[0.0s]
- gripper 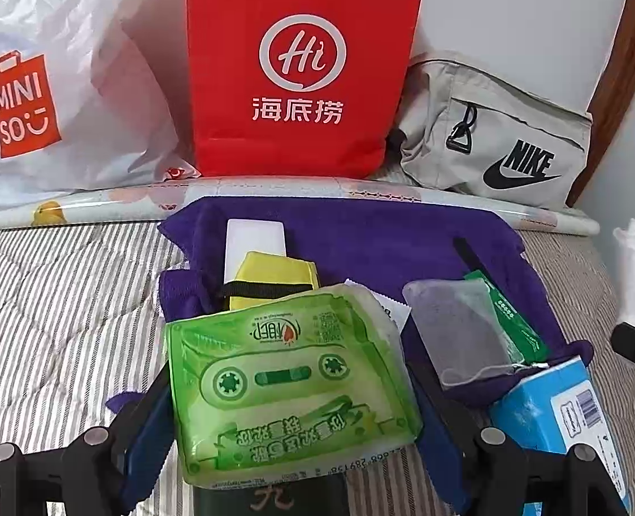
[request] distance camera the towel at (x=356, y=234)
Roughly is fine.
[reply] 14 inches
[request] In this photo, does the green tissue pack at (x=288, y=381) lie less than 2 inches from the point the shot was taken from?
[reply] no
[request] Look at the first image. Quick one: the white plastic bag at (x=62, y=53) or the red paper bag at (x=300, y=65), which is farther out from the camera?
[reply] the red paper bag
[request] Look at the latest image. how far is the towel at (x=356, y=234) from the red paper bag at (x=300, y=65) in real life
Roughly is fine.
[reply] 7 inches
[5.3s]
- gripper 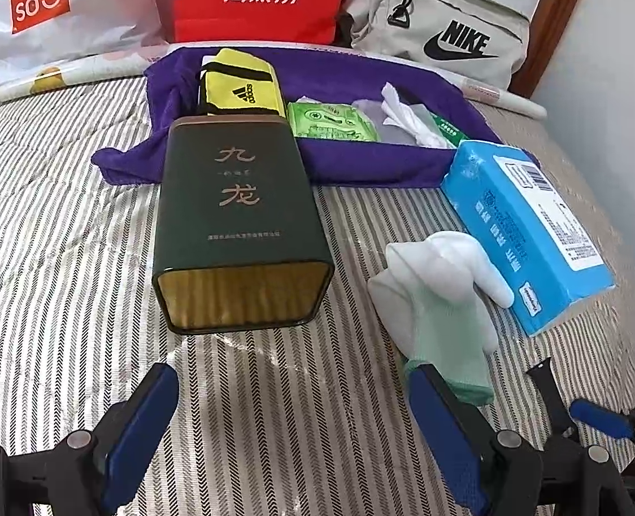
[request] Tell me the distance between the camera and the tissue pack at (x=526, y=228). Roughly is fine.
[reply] 8 inches
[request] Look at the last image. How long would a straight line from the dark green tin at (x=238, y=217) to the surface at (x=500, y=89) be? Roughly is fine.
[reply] 21 inches
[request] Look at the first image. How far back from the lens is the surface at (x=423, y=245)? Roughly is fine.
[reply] 14 inches
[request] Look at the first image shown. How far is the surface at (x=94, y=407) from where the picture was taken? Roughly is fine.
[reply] 8 inches
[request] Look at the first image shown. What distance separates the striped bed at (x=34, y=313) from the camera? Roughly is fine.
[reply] 9 inches
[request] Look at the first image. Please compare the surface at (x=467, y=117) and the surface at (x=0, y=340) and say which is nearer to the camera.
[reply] the surface at (x=0, y=340)
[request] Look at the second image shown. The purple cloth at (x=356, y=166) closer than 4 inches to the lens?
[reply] no
